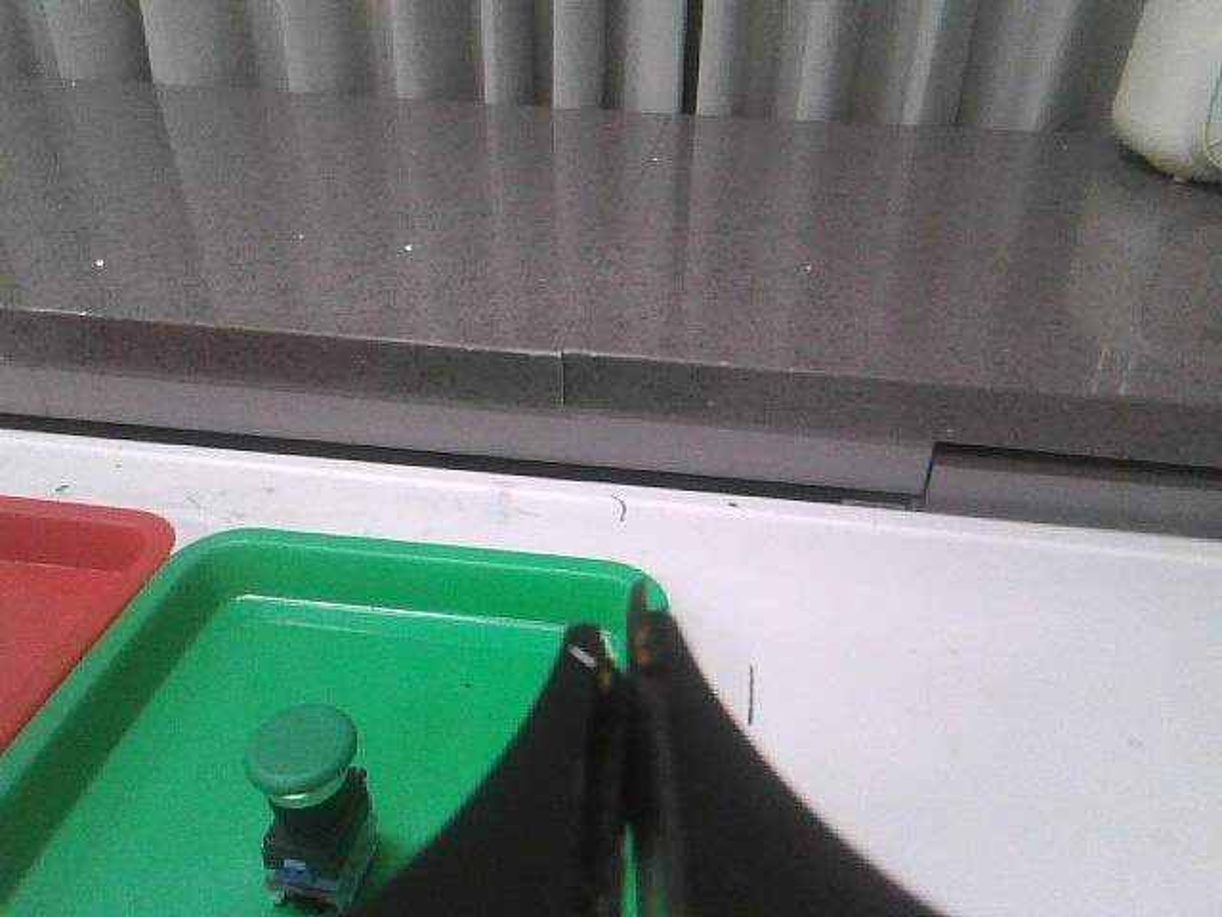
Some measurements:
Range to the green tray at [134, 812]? 38.8 cm
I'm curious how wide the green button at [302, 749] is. 3.6 cm
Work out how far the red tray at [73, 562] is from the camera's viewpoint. 52.1 cm
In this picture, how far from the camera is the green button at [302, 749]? 32.4 cm
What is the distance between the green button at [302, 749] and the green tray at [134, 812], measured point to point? 11.9 cm
